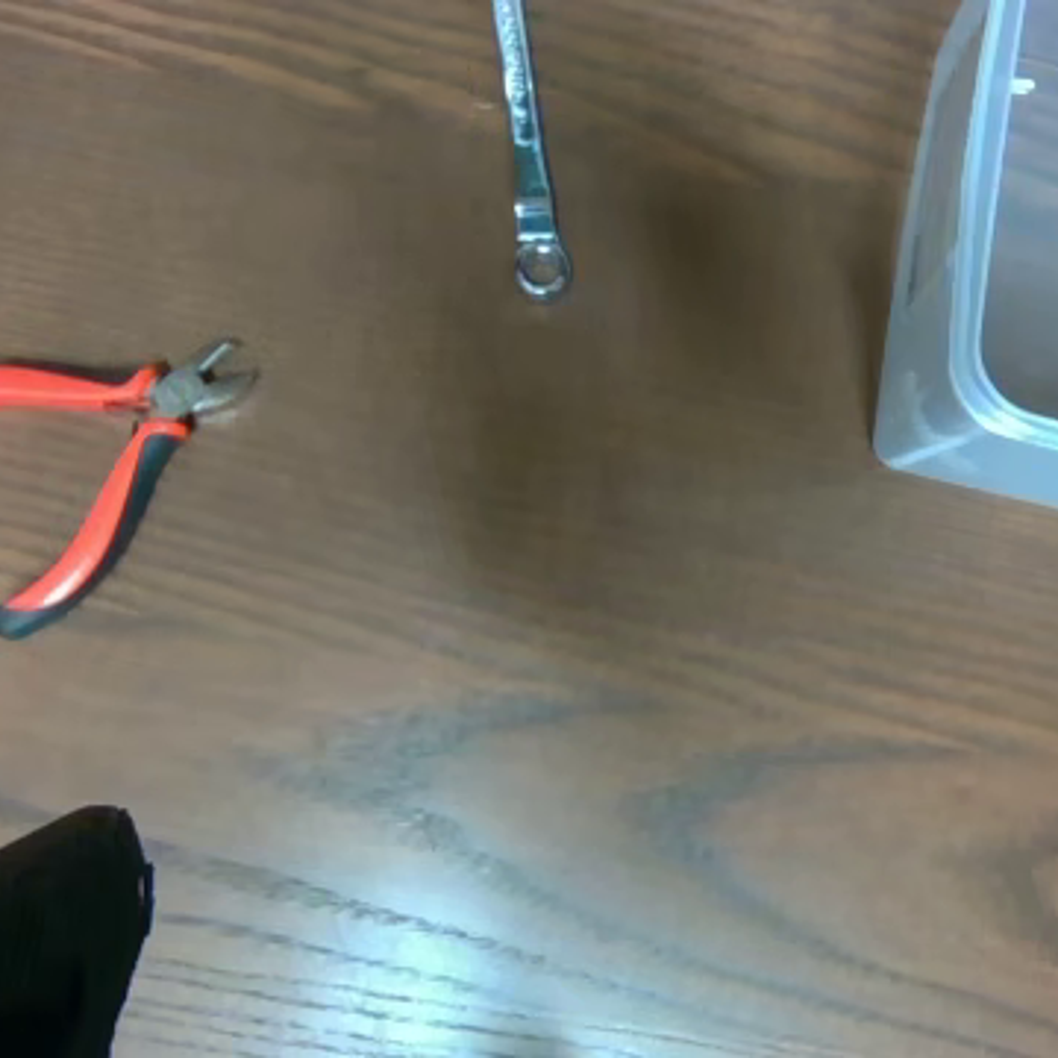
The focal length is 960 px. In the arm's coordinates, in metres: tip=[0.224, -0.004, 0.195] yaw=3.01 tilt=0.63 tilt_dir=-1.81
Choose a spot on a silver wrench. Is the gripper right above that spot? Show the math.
Silver wrench: pixel (539, 239)
Spot straight below the gripper: (556, 748)
Error right in the picture ≈ -0.010 m
Error up in the picture ≈ 0.165 m
Picture right, in the arm's axes = (cos(yaw), sin(yaw)) = (cos(3.01), sin(3.01)) = (-0.991, 0.131)
Picture up, in the arm's axes = (-sin(yaw), cos(yaw)) = (-0.131, -0.991)
Move = error right × picture right + error up × picture up = -0.010 × (-0.991, 0.131) + 0.165 × (-0.131, -0.991) = (-0.012, -0.165) m
Target = tip + move = (0.224, -0.004) + (-0.012, -0.165) = (0.212, -0.169) m
Distance to move = √((-0.012)² + (-0.165)²) = 0.165 m
Lined up (within 0.02 m)? 0.165 ≥ 0.02, so no
